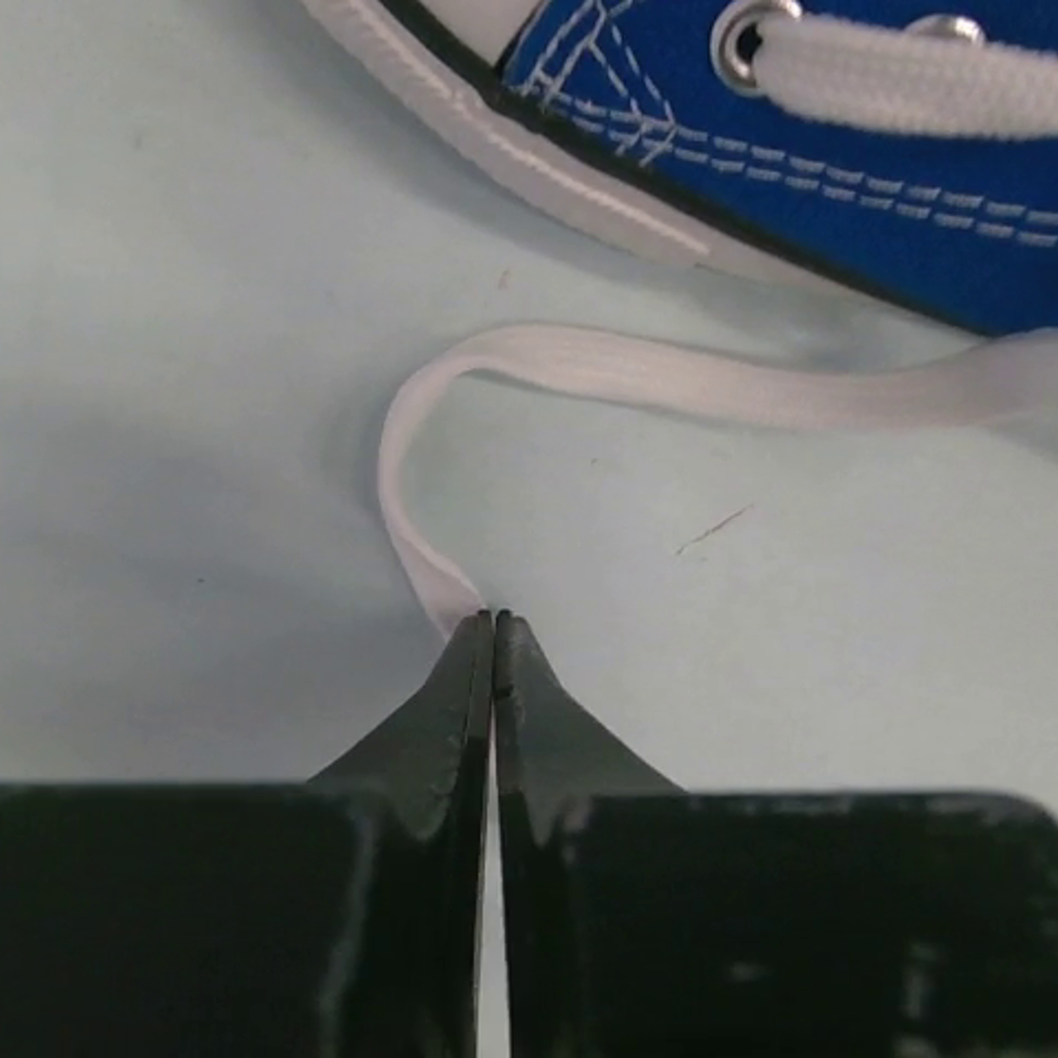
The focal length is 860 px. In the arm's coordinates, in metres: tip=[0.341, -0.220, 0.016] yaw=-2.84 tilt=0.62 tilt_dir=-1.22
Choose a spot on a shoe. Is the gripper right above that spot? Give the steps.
Shoe: pixel (977, 166)
Going straight down, the gripper lands at: (493, 629)
Offset right in the picture ≈ 0.053 m
Offset up in the picture ≈ 0.068 m
Picture right, in the arm's axes = (cos(yaw), sin(yaw)) = (cos(-2.84), sin(-2.84)) = (-0.955, -0.297)
Picture up, in the arm's axes = (-sin(yaw), cos(yaw)) = (0.297, -0.955)
Move = offset right · picture right + offset up · picture up = 0.053 · (-0.955, -0.297) + 0.068 · (0.297, -0.955) = (-0.030, -0.081) m
Target = tip + move = (0.341, -0.220) + (-0.030, -0.081) = (0.311, -0.301) m
Length of the move = √((-0.030)² + (-0.081)²) = 0.086 m
Lined up (within 0.02 m)? 0.086 ≥ 0.02, so no
